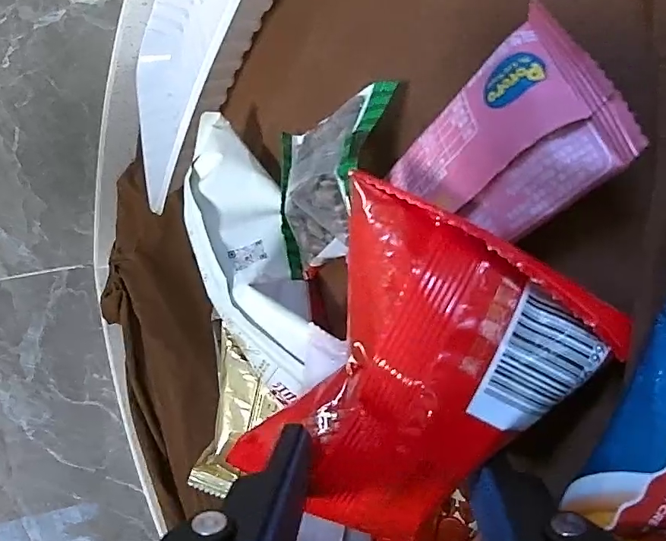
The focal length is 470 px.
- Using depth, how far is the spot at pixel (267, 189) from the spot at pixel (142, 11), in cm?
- Best guess: 28.5 centimeters.
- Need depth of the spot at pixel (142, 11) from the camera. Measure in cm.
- I'd estimate 35.5 centimeters.
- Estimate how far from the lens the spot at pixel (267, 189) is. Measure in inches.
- I'd estimate 8.6 inches.
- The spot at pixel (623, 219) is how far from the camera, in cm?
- Looks like 8.9 centimeters.
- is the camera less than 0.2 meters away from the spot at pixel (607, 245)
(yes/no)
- Yes.
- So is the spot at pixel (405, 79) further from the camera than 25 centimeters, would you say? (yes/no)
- No.
